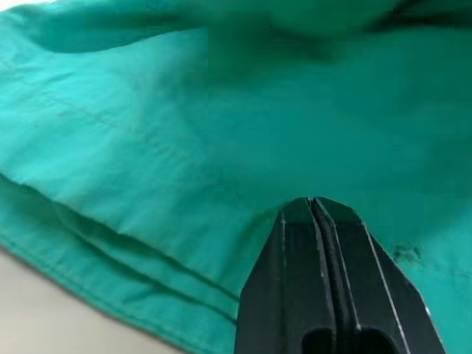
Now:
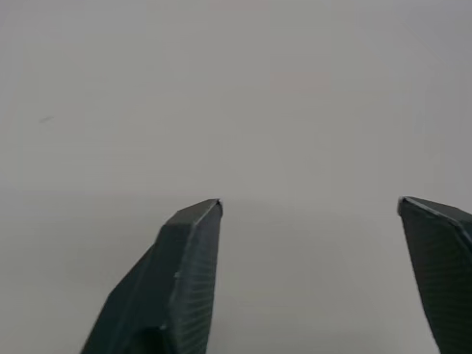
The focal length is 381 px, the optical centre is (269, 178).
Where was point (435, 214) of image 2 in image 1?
on the gripper
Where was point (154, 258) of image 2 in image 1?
on the gripper
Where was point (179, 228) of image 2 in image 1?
on the gripper
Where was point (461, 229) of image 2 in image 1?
on the gripper
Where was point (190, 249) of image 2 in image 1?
on the gripper
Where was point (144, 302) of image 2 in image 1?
on the gripper
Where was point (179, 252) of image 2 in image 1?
on the gripper
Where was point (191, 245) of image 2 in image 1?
on the gripper
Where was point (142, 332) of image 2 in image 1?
on the gripper
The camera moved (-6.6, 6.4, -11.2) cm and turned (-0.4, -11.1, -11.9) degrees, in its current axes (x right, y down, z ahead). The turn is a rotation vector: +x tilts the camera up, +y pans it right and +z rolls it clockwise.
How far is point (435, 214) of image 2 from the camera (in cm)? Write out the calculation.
Match in image 1: it moves with the camera, so can't triangulate
Estimated depth ~ 7.8 cm
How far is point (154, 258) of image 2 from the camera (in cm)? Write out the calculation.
Match in image 1: it moves with the camera, so can't triangulate
Estimated depth ~ 6.6 cm
